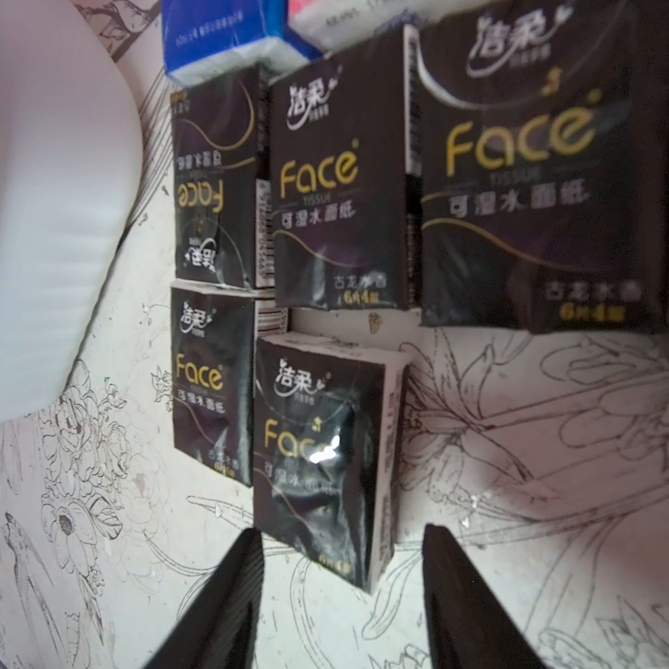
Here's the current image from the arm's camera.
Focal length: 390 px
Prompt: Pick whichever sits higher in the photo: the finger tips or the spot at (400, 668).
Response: the finger tips

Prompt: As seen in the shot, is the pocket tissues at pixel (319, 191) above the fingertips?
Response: yes

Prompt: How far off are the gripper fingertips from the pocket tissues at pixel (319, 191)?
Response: 86 mm

